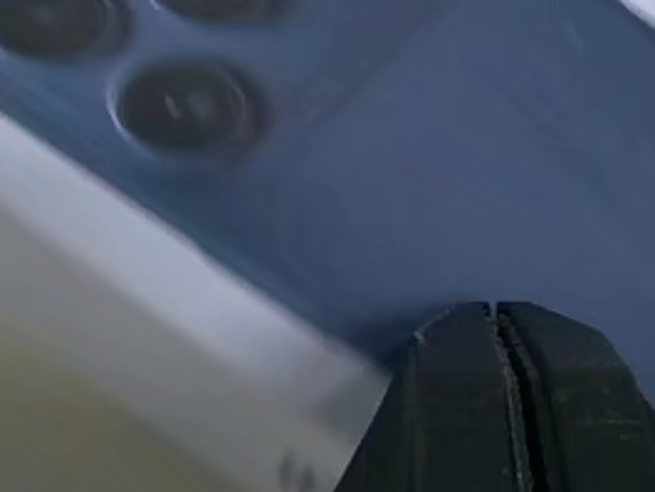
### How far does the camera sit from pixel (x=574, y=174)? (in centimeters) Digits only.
12.0

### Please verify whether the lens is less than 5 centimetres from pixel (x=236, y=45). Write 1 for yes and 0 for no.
0

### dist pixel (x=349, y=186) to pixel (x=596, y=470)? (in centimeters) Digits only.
5.3

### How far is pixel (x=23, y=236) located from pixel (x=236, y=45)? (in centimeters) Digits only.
3.5

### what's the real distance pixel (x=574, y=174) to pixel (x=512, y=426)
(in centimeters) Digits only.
5.8

